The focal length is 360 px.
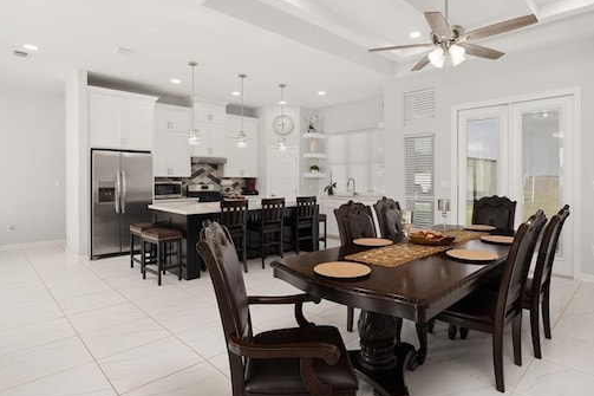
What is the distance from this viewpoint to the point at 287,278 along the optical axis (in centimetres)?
204

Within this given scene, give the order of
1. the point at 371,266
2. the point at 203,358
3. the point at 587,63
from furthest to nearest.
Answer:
the point at 587,63 > the point at 203,358 > the point at 371,266

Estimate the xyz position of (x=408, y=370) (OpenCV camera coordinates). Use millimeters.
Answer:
(713, 1096, 2294)

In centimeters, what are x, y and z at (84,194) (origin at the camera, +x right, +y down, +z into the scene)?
(-318, -7, 560)

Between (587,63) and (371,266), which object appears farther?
(587,63)

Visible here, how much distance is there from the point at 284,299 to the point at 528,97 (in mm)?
4366

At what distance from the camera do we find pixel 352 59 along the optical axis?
16.2 feet

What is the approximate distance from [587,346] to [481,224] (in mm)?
1471

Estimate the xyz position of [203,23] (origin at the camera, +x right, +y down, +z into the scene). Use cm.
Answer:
(-98, -185, 376)

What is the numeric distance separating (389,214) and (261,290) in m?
1.67

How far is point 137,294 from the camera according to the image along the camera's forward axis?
3976 mm

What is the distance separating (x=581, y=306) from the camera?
332 centimetres

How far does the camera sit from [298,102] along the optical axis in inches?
296

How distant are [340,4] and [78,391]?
3.99 metres

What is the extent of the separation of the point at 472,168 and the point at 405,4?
100 inches

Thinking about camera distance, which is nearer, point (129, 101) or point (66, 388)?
point (66, 388)

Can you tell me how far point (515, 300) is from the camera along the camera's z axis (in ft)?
7.42

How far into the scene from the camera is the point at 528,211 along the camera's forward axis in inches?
179

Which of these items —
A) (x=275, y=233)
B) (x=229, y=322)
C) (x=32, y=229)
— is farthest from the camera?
(x=32, y=229)

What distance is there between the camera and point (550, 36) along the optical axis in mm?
4079

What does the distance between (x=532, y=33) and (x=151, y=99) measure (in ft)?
18.8

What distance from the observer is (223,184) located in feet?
26.0

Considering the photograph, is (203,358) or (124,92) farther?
(124,92)
